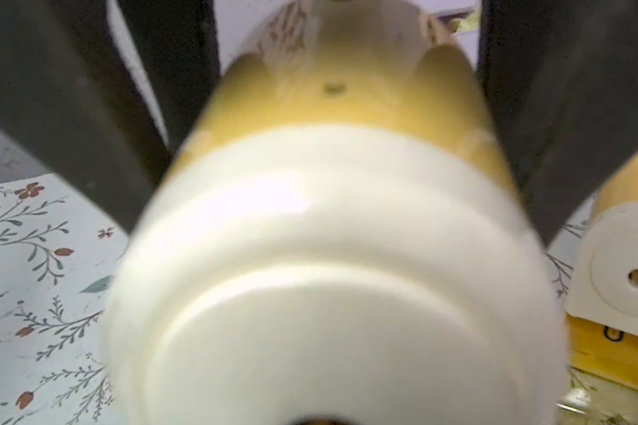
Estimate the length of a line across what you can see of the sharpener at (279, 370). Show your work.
True size ≈ 4.2 cm
Endpoints: (129, 419), (550, 282)
Apparent size = sqrt((550 - 129)^2 + (419 - 282)^2) = 443 px
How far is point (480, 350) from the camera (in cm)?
5.1
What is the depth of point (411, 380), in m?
0.05
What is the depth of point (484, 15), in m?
0.10
